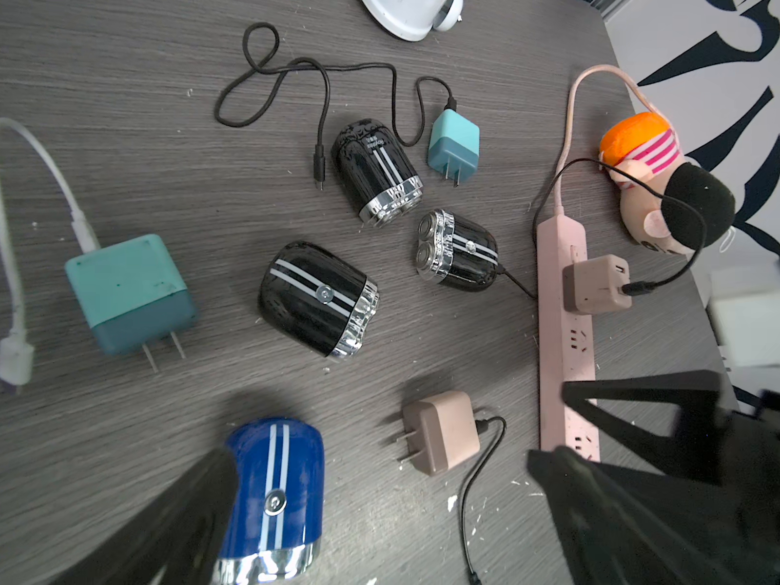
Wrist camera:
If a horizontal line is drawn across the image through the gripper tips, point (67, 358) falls above it.
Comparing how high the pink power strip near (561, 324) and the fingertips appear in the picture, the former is higher.
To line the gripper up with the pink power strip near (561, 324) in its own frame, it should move 16.1 cm to the right and 8.0 cm down.
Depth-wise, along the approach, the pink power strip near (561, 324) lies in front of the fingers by 18.8 cm.
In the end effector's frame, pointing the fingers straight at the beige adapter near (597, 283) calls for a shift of 18.0 cm to the right and 3.9 cm down.
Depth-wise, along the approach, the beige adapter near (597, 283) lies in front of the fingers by 18.4 cm.
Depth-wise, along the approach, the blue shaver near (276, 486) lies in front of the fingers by 3.7 cm.
